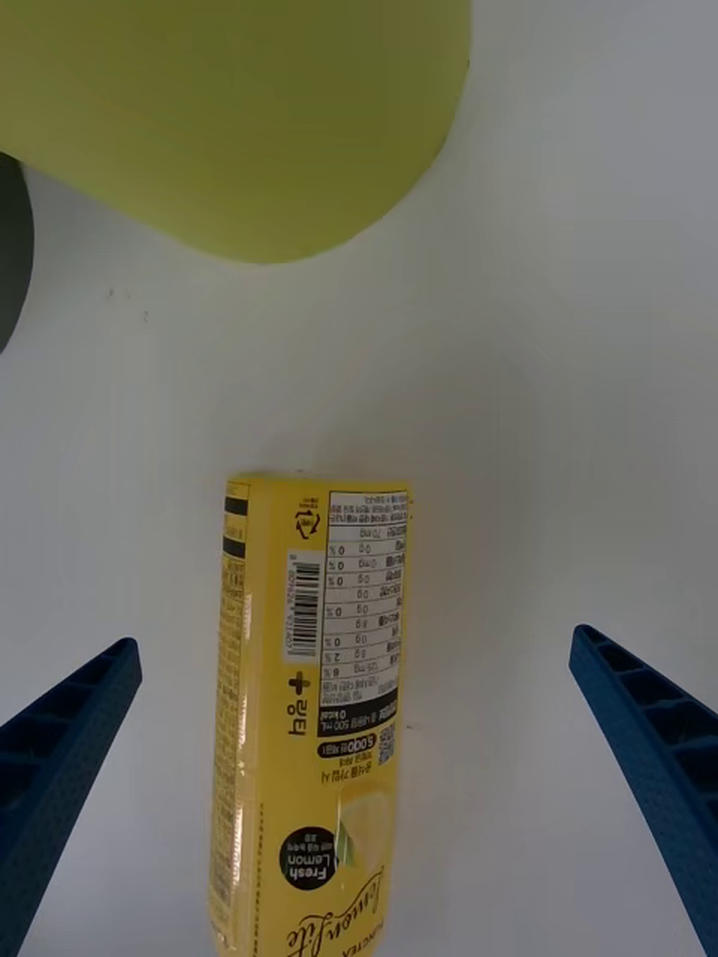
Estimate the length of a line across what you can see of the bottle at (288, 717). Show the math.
Actual size ≈ 6.0 cm
Edges: (215, 714), (400, 722)
Apparent size = √((400 - 215)² + (722 - 714)²) = 185 px
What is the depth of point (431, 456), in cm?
22.5
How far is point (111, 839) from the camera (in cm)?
26.2
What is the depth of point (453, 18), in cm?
18.4
